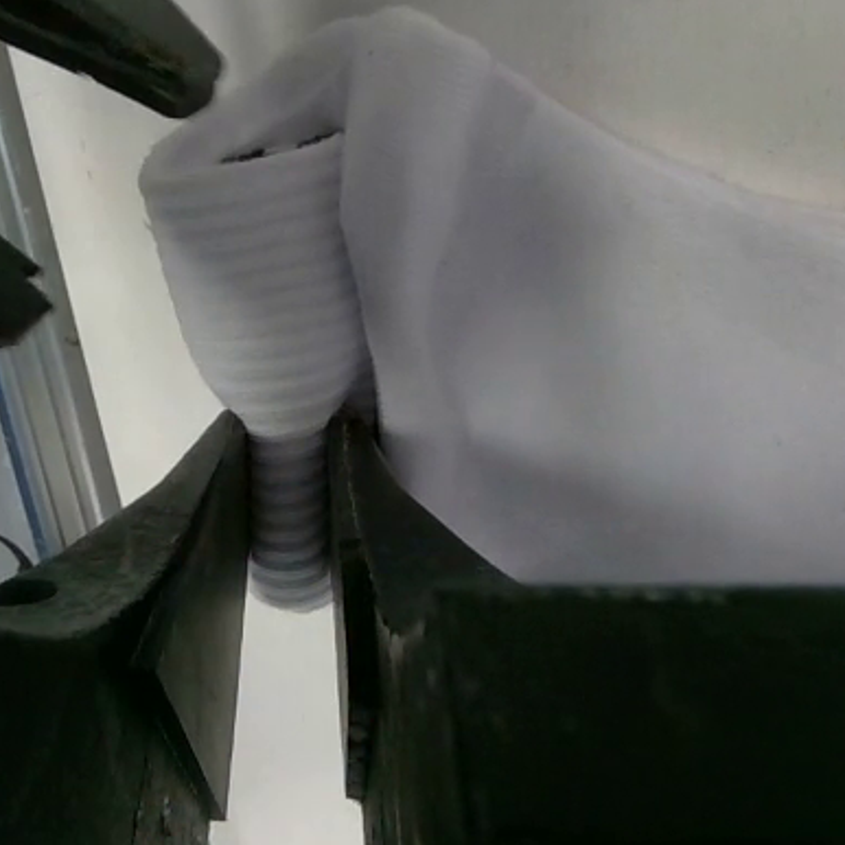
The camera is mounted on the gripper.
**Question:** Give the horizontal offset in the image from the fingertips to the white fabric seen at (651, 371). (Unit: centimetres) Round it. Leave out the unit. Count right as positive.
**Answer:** +5

